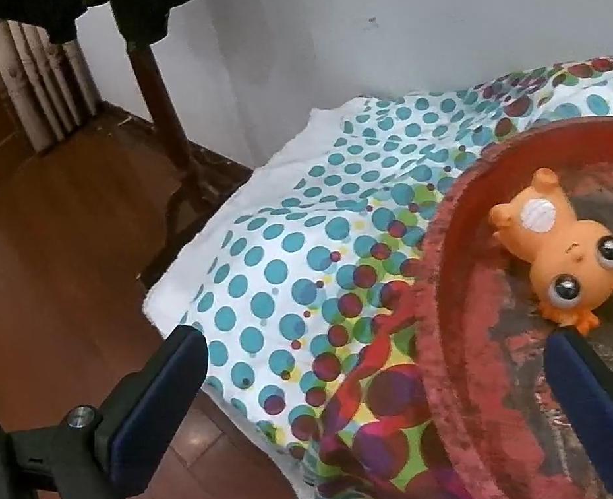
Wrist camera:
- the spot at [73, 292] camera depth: 1.21 m
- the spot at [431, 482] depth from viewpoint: 0.15 m
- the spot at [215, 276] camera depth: 0.42 m
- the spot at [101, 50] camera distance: 1.64 m
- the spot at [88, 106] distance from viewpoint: 2.05 m
